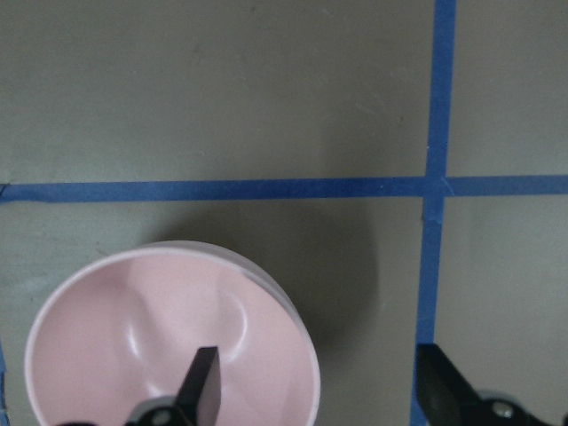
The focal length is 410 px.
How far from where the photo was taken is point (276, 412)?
0.195 metres

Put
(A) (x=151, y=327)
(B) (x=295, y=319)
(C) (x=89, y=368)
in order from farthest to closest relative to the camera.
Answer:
1. (A) (x=151, y=327)
2. (C) (x=89, y=368)
3. (B) (x=295, y=319)

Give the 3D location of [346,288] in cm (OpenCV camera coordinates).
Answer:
(3.2, 3.9, 21.5)

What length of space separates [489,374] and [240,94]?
0.200 meters

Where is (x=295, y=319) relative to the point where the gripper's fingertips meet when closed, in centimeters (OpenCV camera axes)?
(-0.8, -1.6, 0.1)

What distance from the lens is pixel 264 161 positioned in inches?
7.86

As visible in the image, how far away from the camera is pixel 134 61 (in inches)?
7.46

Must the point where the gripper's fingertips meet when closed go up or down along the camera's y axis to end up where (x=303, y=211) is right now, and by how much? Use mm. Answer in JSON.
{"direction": "up", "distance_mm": 59}

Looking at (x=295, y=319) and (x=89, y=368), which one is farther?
(x=89, y=368)

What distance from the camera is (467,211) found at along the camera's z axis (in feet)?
0.673

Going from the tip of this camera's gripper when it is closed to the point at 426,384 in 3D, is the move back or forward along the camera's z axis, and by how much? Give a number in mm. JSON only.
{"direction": "back", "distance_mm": 23}

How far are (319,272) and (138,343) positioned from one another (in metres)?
0.102

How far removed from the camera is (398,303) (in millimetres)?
217

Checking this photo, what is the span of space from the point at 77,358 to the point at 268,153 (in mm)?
130

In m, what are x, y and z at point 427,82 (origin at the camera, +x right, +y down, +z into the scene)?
(0.066, -0.061, 0.191)

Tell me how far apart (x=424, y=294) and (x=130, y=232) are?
15.5 cm

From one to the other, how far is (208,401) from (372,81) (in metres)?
0.150

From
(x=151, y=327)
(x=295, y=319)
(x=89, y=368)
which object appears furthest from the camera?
(x=151, y=327)

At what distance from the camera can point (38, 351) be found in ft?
0.552

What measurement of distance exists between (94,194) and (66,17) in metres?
0.082

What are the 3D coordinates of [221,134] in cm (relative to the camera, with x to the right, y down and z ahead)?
(-3.0, -3.8, 19.7)

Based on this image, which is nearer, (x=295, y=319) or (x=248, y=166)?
(x=295, y=319)

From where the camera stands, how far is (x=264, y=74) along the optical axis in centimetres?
19.1

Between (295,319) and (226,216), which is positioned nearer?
(295,319)

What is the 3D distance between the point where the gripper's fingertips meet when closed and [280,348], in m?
0.041

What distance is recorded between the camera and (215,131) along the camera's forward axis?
0.645ft

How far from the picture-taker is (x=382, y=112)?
0.637ft
